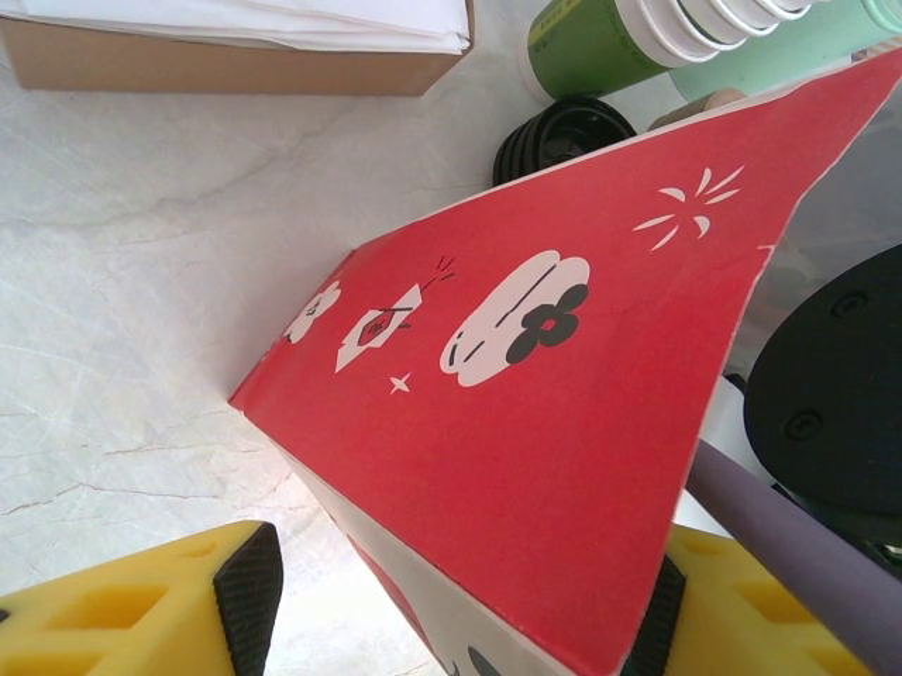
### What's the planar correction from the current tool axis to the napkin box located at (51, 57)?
15.7 cm to the left and 7.8 cm up

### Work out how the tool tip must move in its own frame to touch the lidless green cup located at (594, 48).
8.8 cm to the right, 8.5 cm up and 29.5 cm forward

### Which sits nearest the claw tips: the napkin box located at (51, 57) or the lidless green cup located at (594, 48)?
napkin box

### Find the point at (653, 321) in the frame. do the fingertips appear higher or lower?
lower

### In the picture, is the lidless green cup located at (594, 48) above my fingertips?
yes

